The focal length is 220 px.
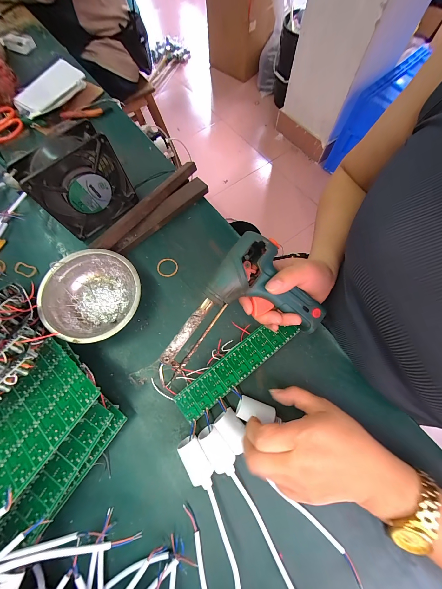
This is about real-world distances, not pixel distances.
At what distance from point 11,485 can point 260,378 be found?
27.0 cm

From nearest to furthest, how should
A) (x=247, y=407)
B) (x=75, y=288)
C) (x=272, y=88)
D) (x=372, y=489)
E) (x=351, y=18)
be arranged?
(x=372, y=489)
(x=247, y=407)
(x=75, y=288)
(x=351, y=18)
(x=272, y=88)

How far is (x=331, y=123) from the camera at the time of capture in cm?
123.0

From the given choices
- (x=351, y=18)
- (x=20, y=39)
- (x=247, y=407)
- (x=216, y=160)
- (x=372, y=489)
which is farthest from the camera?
(x=216, y=160)

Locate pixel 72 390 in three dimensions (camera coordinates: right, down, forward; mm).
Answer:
(-155, 101, 234)

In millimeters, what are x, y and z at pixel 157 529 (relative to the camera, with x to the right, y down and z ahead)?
(-71, 265, 246)

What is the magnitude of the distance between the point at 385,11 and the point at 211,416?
4.859 ft

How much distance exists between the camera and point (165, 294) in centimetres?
34.4

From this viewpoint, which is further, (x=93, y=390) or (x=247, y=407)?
(x=247, y=407)

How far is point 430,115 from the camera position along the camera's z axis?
7.21 inches

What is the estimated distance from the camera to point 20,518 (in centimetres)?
22.7

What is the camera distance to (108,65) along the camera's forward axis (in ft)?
2.518

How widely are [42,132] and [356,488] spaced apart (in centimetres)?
74.2

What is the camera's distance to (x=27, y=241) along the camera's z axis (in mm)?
393

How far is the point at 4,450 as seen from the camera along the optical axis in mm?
219

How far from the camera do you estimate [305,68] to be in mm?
1140

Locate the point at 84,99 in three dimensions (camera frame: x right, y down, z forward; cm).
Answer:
(-27.5, -39.4, 46.6)

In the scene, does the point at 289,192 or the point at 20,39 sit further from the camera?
the point at 289,192

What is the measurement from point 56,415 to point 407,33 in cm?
182.7

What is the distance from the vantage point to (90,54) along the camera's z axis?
74.2cm

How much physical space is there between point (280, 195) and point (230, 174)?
0.364 meters

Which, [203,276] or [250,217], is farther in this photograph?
[250,217]

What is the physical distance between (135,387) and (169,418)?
2.41 inches
